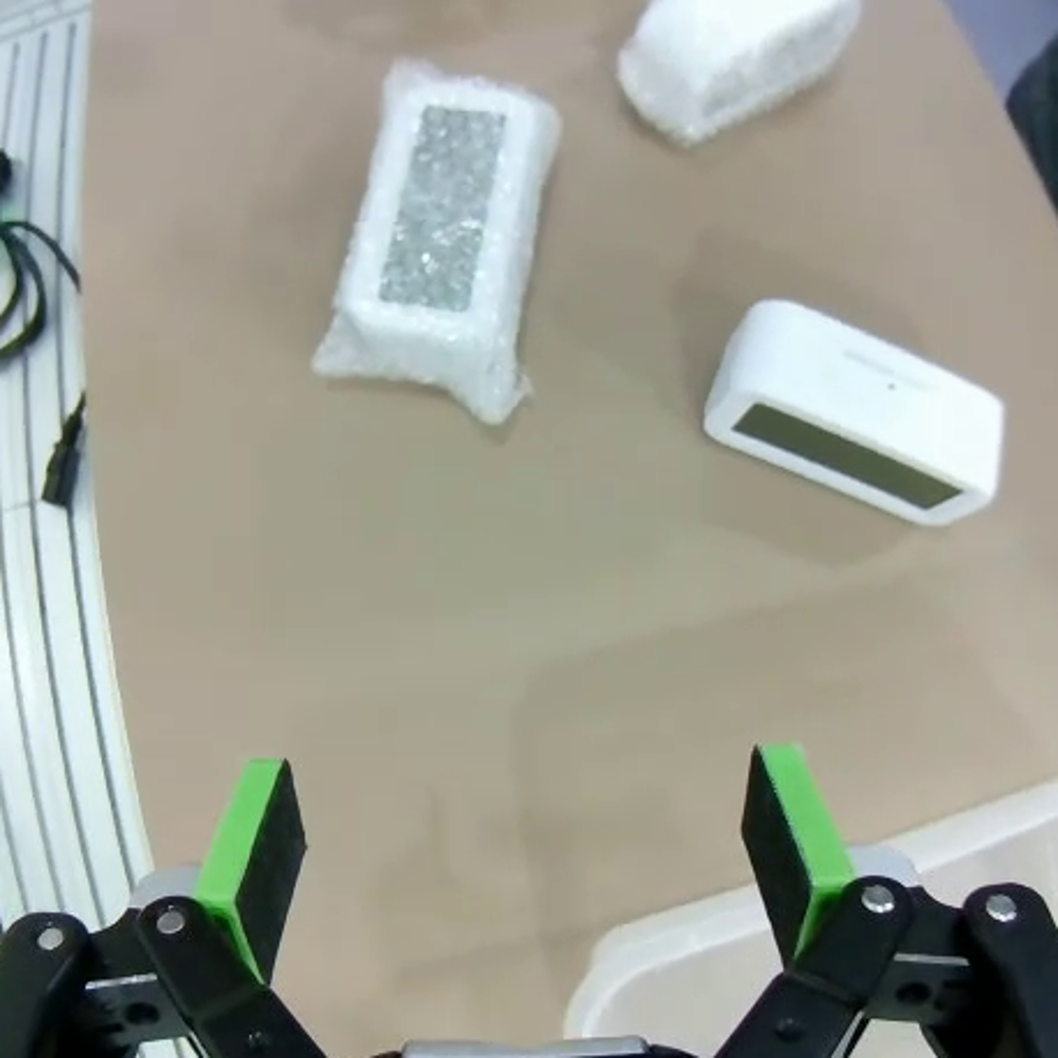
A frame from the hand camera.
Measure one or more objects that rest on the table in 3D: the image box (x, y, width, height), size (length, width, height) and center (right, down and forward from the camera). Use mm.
white digital clock: [705, 300, 300, 224], [137, 56, 72], [150, -50, 379] mm
bubble wrapped package: [312, 62, 249, 363], [165, 94, 57], [-37, -139, 392] mm

